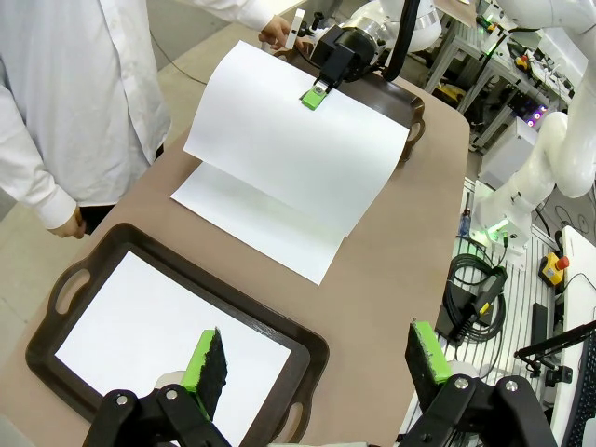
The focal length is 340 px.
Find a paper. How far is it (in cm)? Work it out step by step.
Pixel: (255, 218)
Edge pixels: (186, 181), (332, 259)
Apparent span = √((332 - 186)² + (259 - 181)²) = 166 px
Actual span ≈ 29.5 cm
Distance from the camera = focal length × actual span / apparent span = 340 × 29.5 / 166 = 60.4 cm
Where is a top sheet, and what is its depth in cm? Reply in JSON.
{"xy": [323, 160], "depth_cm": 46.9}
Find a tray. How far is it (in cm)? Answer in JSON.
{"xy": [299, 377], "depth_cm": 46.6}
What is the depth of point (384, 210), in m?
0.66
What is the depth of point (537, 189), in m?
0.70
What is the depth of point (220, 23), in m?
2.33
